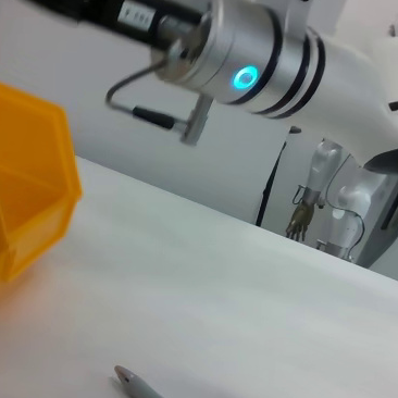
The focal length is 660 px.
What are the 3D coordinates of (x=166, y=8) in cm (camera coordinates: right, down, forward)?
(-1.7, -10.2, 35.9)

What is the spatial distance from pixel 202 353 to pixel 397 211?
1699mm

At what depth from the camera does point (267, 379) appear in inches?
19.13

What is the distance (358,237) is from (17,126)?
61.79 inches

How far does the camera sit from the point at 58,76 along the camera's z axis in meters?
0.87

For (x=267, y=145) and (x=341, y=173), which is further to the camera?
(x=341, y=173)

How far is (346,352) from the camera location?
0.58 meters

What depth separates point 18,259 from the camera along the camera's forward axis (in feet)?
1.40

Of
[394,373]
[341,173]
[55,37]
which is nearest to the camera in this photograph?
[394,373]

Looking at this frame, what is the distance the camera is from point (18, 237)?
41.0 cm

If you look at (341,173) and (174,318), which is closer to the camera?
(174,318)

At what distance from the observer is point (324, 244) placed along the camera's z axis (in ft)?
6.52

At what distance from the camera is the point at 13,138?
517mm

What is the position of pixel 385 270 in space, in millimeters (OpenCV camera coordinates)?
(578, 224, 2135)

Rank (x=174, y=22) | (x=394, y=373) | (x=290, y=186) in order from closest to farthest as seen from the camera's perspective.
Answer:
(x=174, y=22)
(x=394, y=373)
(x=290, y=186)

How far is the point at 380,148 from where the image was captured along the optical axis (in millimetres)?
442

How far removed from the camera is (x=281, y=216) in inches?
108.23

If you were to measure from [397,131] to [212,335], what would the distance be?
20.4cm

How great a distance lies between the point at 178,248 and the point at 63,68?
1.095 feet

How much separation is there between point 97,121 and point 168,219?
0.21 meters

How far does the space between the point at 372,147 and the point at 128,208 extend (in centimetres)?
34.3

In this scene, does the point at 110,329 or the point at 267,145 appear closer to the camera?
the point at 110,329

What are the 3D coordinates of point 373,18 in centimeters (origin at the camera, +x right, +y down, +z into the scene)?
(63.0, -65.5, 252.8)
